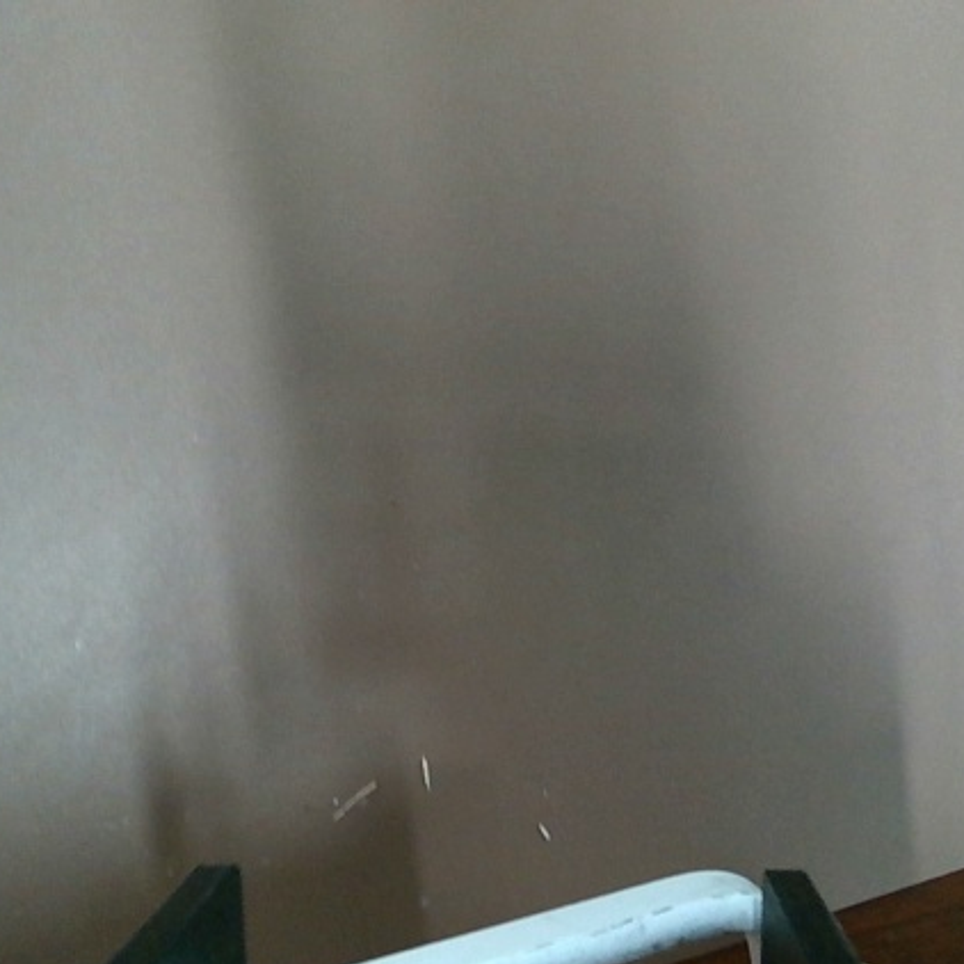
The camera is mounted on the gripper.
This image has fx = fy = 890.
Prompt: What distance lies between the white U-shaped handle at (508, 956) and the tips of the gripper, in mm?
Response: 19 millimetres.

